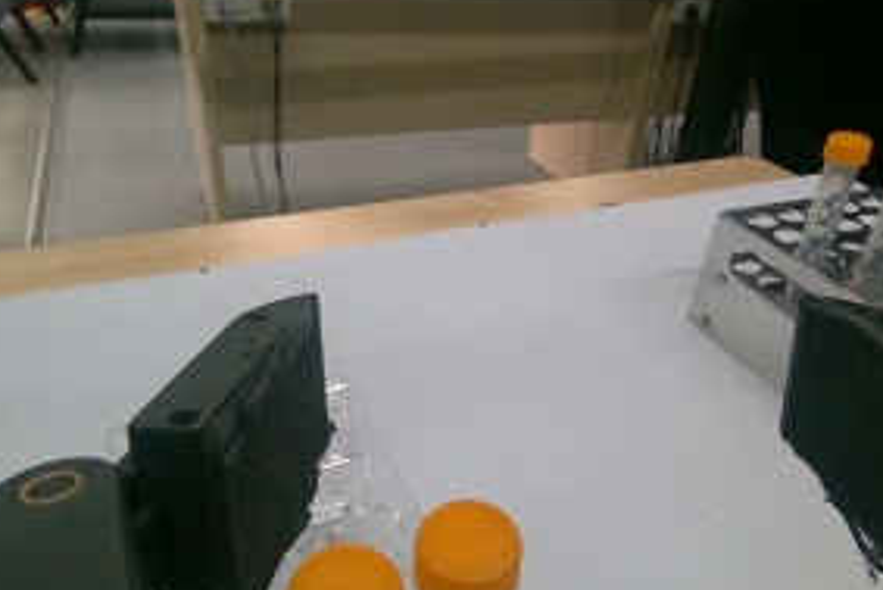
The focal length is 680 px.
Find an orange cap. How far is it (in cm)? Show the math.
Pixel: (469, 541)
Edges: (416, 560), (519, 560)
Size in pixels = 519 - 416 = 103 px
Real size ≈ 1.9 cm
Depth = focal length · real size / size in pixels = 680 · 1.9 / 103 = 12.5 cm
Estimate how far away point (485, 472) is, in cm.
30.8
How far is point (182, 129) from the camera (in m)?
2.53
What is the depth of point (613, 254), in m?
0.49
